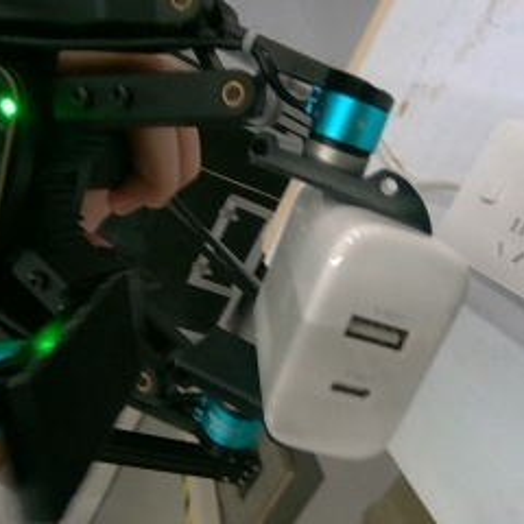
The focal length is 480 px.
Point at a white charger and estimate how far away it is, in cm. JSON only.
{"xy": [361, 298], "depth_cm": 7.1}
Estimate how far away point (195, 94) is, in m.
0.084
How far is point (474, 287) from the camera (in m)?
0.298
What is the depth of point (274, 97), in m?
0.088
